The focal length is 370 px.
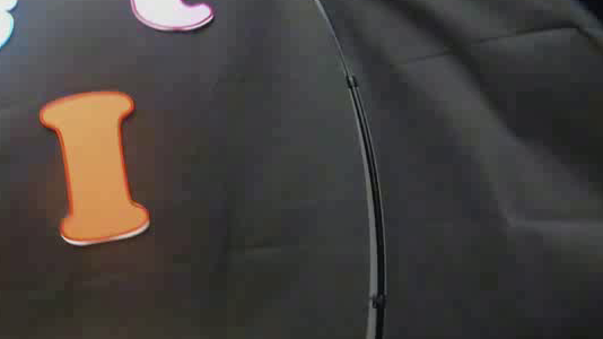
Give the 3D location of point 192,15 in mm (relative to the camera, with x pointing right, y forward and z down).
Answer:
(-184, 695, -385)

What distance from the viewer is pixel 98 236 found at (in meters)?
0.56

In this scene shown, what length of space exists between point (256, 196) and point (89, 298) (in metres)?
0.41

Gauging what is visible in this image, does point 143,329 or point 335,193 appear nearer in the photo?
point 143,329

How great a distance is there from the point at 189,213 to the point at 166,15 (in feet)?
1.56

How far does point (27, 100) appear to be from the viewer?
1.676 feet

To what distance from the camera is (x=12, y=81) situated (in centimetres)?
49.9

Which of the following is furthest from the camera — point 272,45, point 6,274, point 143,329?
point 272,45

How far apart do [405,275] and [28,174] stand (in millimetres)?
767

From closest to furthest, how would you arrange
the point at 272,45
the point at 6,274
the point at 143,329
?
1. the point at 6,274
2. the point at 143,329
3. the point at 272,45

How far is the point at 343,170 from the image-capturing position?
775 mm

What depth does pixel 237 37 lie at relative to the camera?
0.74 m

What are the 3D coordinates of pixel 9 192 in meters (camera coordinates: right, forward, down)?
(-0.495, 0.482, 0.014)

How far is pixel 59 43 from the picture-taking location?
54.9 centimetres

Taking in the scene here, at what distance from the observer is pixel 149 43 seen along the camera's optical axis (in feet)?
2.10

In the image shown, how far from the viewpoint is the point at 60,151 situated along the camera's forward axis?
1.763ft

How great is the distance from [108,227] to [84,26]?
0.46 meters

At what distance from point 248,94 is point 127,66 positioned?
0.25 meters

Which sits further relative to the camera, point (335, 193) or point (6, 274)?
point (335, 193)

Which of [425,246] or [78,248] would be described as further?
[425,246]

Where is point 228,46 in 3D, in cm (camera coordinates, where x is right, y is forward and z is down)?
(-12.4, 72.5, -29.8)

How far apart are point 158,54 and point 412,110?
1.648ft

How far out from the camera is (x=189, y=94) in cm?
67.4
